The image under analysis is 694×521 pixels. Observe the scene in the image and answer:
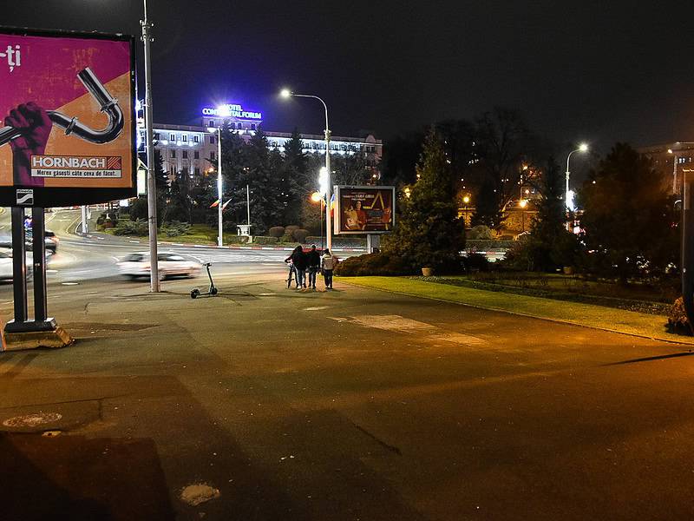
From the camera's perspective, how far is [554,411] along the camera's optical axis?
23.8 ft

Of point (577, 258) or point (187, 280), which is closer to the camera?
point (577, 258)

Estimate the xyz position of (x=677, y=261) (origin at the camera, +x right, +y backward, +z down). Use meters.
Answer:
(9.84, -18.92, 0.04)

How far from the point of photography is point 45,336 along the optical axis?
11.4 m

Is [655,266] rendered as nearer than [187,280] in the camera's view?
Yes

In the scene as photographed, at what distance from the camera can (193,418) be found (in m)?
6.97

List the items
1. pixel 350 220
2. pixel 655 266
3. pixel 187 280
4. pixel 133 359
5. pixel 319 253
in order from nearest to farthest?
pixel 133 359
pixel 655 266
pixel 319 253
pixel 187 280
pixel 350 220

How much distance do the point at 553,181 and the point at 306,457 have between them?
1405 inches

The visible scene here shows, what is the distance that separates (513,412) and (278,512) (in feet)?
11.5

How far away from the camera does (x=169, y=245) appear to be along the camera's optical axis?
65250 millimetres

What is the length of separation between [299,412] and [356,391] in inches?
45.9

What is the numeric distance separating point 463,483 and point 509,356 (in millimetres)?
5693

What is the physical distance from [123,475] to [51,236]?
163 feet

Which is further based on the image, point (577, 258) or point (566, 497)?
point (577, 258)

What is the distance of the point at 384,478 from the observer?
17.2ft

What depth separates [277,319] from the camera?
14953mm

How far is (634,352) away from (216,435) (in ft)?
25.0

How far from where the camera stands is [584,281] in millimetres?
23109

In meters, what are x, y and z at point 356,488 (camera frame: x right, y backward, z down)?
(0.08, -5.07, 1.82)

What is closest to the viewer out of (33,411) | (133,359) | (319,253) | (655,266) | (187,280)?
(33,411)

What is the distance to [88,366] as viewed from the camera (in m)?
9.74

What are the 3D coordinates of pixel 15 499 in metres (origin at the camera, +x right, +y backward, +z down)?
(-2.52, -4.82, 1.82)

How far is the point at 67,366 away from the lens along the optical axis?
980cm
